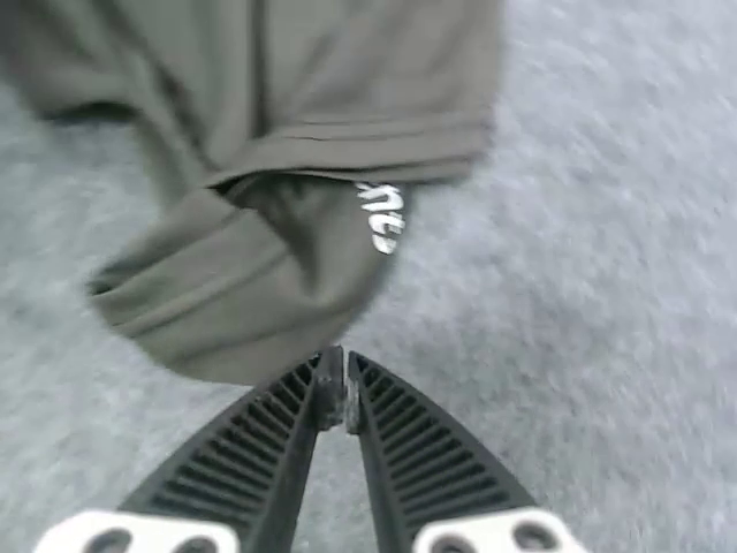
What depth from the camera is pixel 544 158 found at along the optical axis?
0.251 metres

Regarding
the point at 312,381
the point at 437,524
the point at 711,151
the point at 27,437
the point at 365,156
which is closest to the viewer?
the point at 437,524

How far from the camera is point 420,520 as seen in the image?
0.080 m

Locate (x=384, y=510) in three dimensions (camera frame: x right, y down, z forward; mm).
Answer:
(1, 39, 86)

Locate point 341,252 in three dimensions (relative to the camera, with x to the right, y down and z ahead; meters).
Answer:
(-0.016, -0.010, 0.211)

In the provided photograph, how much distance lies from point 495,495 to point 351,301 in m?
0.130

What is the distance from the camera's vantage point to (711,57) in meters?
0.295

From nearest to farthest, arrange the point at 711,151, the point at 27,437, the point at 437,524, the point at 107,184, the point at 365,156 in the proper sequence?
1. the point at 437,524
2. the point at 27,437
3. the point at 107,184
4. the point at 365,156
5. the point at 711,151

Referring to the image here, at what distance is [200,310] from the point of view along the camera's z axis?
0.610 feet

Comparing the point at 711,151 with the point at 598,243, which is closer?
the point at 598,243

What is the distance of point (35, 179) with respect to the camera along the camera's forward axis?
0.194 meters

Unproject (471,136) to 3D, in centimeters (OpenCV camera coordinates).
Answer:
(4.3, -6.6, 24.4)

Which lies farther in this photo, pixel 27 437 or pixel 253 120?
pixel 253 120

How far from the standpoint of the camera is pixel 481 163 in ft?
0.796

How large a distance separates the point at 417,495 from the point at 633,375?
189 millimetres

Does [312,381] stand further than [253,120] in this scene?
No

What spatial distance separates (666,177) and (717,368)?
97 millimetres

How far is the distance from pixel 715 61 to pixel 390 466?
0.317 metres

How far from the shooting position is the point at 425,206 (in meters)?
0.231

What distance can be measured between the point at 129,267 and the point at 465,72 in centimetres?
17.5

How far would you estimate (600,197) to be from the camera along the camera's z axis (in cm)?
25.4

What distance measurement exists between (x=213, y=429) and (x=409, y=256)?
0.460 feet

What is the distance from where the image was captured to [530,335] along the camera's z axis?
9.07 inches
